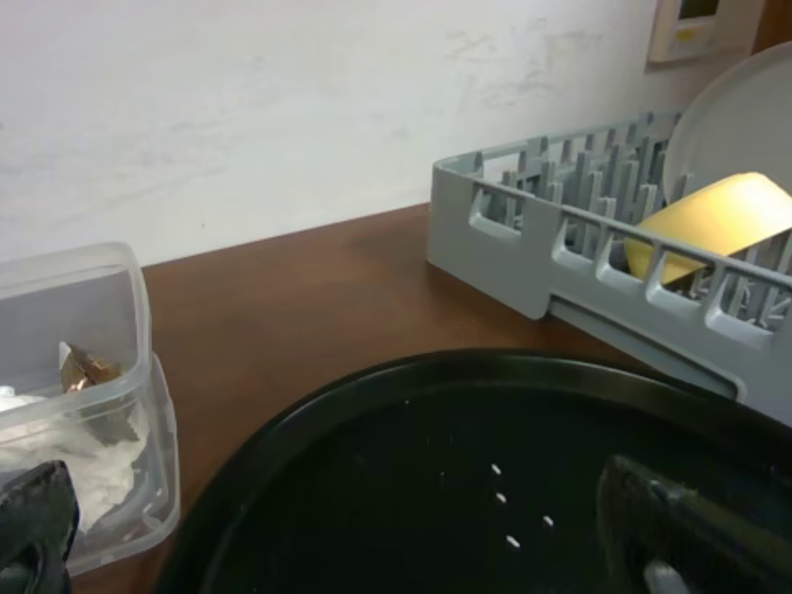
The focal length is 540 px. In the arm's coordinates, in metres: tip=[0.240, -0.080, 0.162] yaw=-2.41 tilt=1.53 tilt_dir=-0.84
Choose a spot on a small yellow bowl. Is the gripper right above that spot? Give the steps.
Small yellow bowl: at (740, 212)
Spot straight below the gripper: below the picture
Offset right in the picture ≈ 0.265 m
Offset up in the picture ≈ 0.271 m
Picture right, in the arm's axes = (cos(yaw), sin(yaw)) = (cos(-2.41), sin(-2.41)) = (-0.744, -0.668)
Picture up, in the arm's axes = (-sin(yaw), cos(yaw)) = (0.668, -0.744)
Move = offset right × picture right + offset up × picture up = 0.265 × (-0.744, -0.668) + 0.271 × (0.668, -0.744) = (-0.016, -0.379) m
New position = tip + move = (0.240, -0.080) + (-0.016, -0.379) = (0.224, -0.459) m
Distance to move = √((-0.016)² + (-0.379)²) = 0.379 m
Lined up (within 0.02 m)? 0.379 ≥ 0.02, so no
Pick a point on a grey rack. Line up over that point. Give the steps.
Grey rack: at (751, 329)
Spot straight below the gripper: below the picture
Offset right in the picture ≈ 0.241 m
Offset up in the picture ≈ 0.203 m
Picture right, in the arm's axes = (cos(yaw), sin(yaw)) = (cos(-2.41), sin(-2.41)) = (-0.744, -0.668)
Picture up, in the arm's axes = (-sin(yaw), cos(yaw)) = (0.668, -0.744)
Move = offset right × picture right + offset up × picture up = 0.241 × (-0.744, -0.668) + 0.203 × (0.668, -0.744) = (-0.044, -0.312) m
New position = tip + move = (0.240, -0.080) + (-0.044, -0.312) = (0.196, -0.392) m
Distance to move = √((-0.044)² + (-0.312)²) = 0.315 m
Already lined up (within 0.02 m)? 0.315 ≥ 0.02, so no
